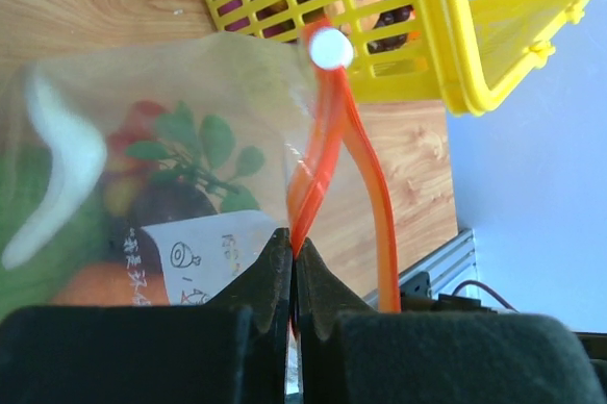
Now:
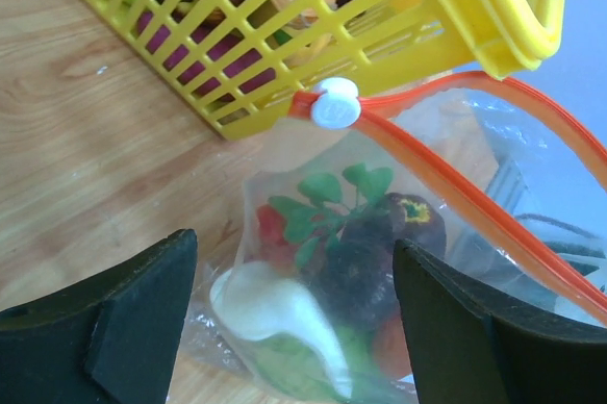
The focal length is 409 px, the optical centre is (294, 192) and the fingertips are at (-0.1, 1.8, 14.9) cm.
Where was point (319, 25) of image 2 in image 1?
[350, 37]
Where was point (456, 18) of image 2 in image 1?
[436, 62]
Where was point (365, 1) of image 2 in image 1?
[387, 31]
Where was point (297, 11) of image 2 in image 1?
[338, 23]
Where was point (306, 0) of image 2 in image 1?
[347, 17]
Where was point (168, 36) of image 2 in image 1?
[238, 7]
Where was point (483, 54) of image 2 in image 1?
[446, 92]
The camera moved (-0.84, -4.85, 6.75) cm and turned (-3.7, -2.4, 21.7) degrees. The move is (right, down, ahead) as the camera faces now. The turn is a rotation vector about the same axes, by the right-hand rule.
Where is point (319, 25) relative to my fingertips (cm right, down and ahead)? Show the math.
In image 1: (350, 37)
Lens distortion: small
Without the rotation = (350, 37) rotated by (3.7, 2.4, -21.7) degrees = (300, -7)
Disparity in y = -7 − 25 = -32 px
Pixels from centre = -7 − 192 = -199 px
Depth = (focal length × move down − pixels from centre × move ahead) ÷ disparity = (409 × (-4.85) − (-199) × 6.75) ÷ (-32) = (-1983.65 − (-1343.25)) ÷ (-32) = -640.4 ÷ (-32) = 20.0 cm
Right of the camera = (x − centre x) × depth ÷ focal length = (319 − 294) × 20.0 ÷ 409 = 1.2 cm
Down from the camera = (y − centre y) × depth ÷ focal length = (25 − 192) × 20.0 ÷ 409 = -8.2 cm
From the fingertips = (right, down, depth) − fingertips = (1.2, -8.2, 20.0) − (-0.1, 1.8, 14.9) = (1.3, -10.0, 5.1) cm
If I closed now, would that point be between the fingertips? no
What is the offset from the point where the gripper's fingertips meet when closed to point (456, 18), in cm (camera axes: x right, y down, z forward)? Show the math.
In image 1: (436, 62)
Lens distortion: small
Without the rotation = (436, 62) rotated by (3.7, 2.4, -21.7) degrees = (393, -18)
Disparity in x = 393 − 456 = -63 px
Pixels from centre = 393 − 294 = 99 px
Depth = (focal length × move right − pixels from centre × move ahead) ÷ disparity = (409 × (-0.84) − 99 × 6.75) ÷ (-63) = (-343.56 − 668.25) ÷ (-63) = -1011.81 ÷ (-63) = 16.1 cm
Right of the camera = (x − centre x) × depth ÷ focal length = (456 − 294) × 16.1 ÷ 409 = 6.4 cm
Down from the camera = (y − centre y) × depth ÷ focal length = (18 − 192) × 16.1 ÷ 409 = -6.8 cm
From the fingertips = (right, down, depth) − fingertips = (6.4, -6.8, 16.1) − (-0.1, 1.8, 14.9) = (6.5, -8.6, 1.2) cm
If I closed now, would that point be between the fingertips? no
